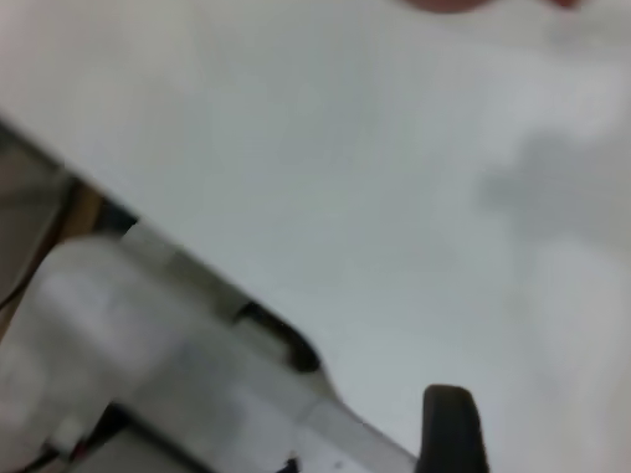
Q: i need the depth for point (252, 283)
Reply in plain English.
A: I'd estimate 20.1 in.
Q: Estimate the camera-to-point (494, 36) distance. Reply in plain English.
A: Depth: 17.1 in.
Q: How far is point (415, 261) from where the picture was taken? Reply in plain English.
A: It's 18.7 in away.
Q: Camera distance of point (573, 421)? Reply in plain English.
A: The camera is 18.4 in from point (573, 421).
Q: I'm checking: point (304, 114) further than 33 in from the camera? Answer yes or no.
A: no
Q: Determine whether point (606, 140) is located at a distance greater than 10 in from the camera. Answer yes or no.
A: yes
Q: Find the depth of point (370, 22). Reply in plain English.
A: 17.8 in, roughly.
